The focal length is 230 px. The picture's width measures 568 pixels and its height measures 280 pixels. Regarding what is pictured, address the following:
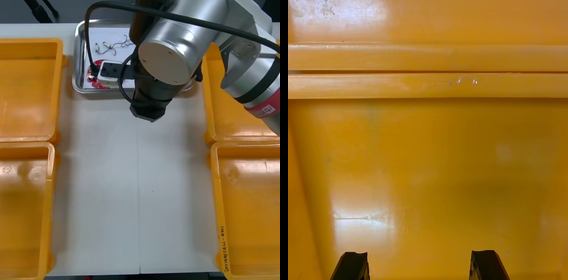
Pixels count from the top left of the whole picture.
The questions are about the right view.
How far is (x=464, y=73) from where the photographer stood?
143 mm

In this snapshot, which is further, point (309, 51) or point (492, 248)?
point (492, 248)

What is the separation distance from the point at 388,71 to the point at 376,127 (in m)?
0.085

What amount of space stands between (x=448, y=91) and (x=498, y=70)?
33mm

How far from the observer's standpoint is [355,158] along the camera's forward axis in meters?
0.225

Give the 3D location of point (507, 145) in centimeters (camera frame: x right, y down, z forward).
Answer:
(7.8, 0.6, 22.9)

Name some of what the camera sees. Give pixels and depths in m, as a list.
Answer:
- yellow bin [428, 162]: 0.230 m

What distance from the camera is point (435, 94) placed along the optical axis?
0.146 meters

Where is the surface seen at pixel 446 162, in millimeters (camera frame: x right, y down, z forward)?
(18, 23, 231)

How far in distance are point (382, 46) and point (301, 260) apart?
0.229 m

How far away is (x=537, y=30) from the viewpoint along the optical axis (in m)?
0.198

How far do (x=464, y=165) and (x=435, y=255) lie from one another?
120 mm

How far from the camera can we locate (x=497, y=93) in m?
0.148

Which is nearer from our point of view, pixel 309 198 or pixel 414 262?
pixel 309 198

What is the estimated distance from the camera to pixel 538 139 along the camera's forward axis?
0.751 feet

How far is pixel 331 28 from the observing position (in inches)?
7.44

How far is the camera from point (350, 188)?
9.23 inches

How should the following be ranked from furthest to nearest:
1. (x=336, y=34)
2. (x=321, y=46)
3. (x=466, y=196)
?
(x=466, y=196) > (x=336, y=34) > (x=321, y=46)
